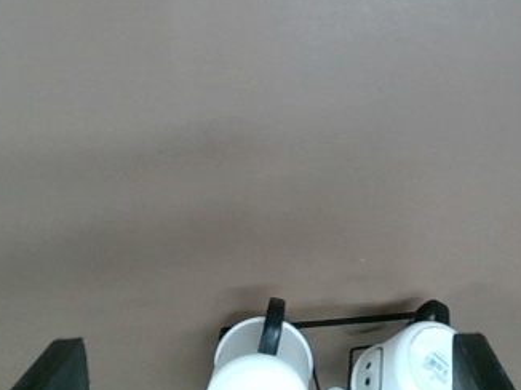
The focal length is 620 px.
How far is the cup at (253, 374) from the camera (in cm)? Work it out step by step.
True span ~ 8.2 cm
Edge pixels: (214, 365), (307, 387)
Apparent span = sqrt((307 - 214)**2 + (387 - 365)**2) = 96 px
Depth = focal length * true span / apparent span = 620 * 8.2 / 96 = 53.0 cm
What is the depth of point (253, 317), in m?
0.66
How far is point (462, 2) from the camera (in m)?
0.62
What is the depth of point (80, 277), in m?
0.65
